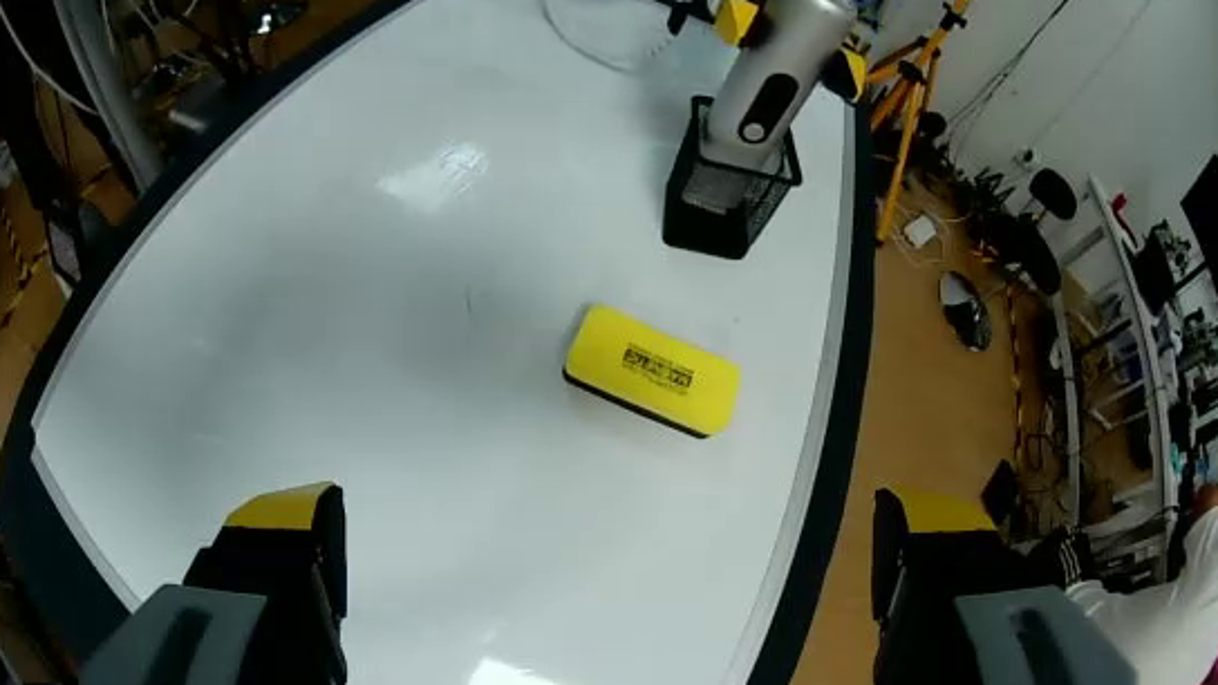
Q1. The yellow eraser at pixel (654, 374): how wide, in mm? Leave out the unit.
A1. 52

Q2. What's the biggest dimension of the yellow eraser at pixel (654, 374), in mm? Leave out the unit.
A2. 109

